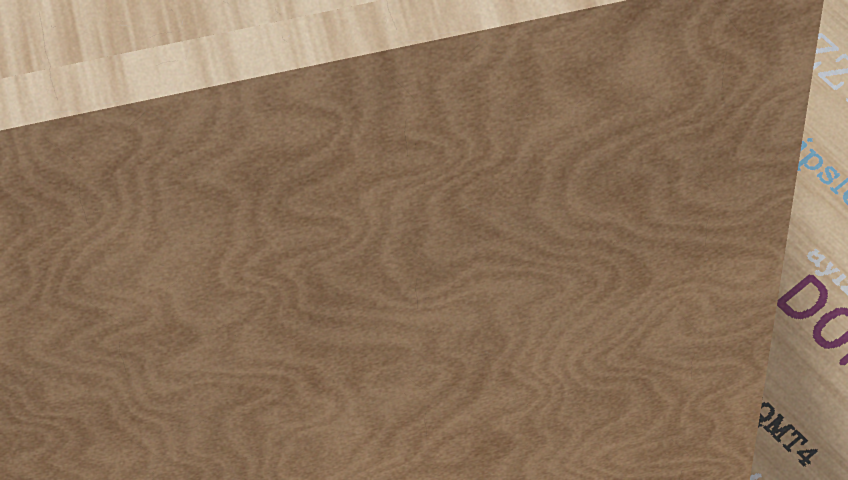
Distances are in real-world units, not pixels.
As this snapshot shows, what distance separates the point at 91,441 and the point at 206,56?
130 millimetres

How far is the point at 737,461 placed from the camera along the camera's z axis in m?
0.705

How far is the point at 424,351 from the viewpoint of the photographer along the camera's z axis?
620 mm

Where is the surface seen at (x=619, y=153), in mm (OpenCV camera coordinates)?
(37, -16, 567)

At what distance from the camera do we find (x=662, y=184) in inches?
22.89

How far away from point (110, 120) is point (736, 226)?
0.481 feet

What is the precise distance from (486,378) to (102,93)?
0.150 meters

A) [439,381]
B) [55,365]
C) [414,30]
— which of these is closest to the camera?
[414,30]

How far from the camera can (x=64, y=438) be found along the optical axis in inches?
24.28

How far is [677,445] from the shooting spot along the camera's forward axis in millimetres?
689

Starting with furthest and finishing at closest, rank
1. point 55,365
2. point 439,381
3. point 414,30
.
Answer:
point 439,381 > point 55,365 > point 414,30

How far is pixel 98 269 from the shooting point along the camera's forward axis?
56.1 cm

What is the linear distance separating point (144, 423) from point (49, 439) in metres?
0.020

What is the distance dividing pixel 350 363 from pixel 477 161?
0.248ft

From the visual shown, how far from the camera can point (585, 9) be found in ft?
1.711

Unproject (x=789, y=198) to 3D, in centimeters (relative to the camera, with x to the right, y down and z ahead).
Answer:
(7.3, -0.8, 59.8)

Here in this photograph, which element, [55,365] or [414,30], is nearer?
[414,30]

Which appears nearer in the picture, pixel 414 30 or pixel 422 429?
pixel 414 30

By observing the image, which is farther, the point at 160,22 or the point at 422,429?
the point at 422,429

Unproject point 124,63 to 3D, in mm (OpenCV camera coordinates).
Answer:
(-52, -31, 519)

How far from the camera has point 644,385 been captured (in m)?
0.658

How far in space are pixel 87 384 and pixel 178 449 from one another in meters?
0.041

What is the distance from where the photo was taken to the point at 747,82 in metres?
0.555
